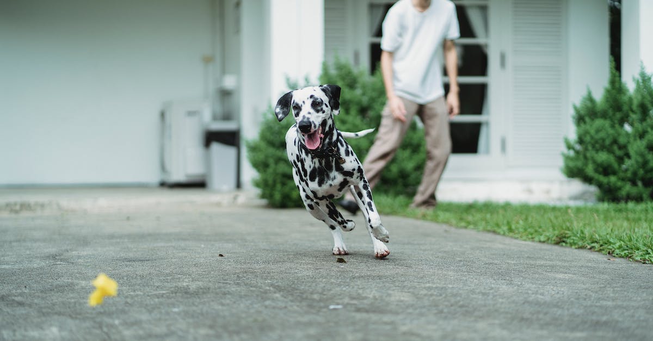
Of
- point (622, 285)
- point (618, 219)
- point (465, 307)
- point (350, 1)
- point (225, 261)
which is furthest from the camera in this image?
point (350, 1)

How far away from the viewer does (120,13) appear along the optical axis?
11000 mm

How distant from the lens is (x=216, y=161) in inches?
387

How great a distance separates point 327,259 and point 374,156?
8.27 feet

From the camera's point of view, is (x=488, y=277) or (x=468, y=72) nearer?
(x=488, y=277)

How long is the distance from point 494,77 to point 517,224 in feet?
14.2

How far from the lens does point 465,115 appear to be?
9516 millimetres

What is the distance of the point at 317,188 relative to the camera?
12.4 feet

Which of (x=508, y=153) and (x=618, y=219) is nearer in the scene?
(x=618, y=219)

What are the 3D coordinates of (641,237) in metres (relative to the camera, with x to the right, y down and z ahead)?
(1.78, 0.38, 4.41)

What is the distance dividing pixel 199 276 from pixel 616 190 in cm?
488

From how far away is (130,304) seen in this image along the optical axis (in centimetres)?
282

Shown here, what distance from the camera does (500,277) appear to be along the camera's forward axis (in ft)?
11.3

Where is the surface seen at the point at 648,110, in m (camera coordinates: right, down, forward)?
(2.90, -0.54, 7.02)

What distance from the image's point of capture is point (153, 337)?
2314 millimetres

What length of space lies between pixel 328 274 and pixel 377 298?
1.89 ft

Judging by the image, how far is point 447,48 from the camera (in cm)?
686

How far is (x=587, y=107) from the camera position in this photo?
7.47 metres

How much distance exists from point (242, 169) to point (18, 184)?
334 centimetres

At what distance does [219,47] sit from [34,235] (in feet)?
20.0

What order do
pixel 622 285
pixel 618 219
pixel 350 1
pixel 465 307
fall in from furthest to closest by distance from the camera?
pixel 350 1, pixel 618 219, pixel 622 285, pixel 465 307

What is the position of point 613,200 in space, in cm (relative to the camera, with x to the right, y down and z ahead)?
(266, 28, 726)
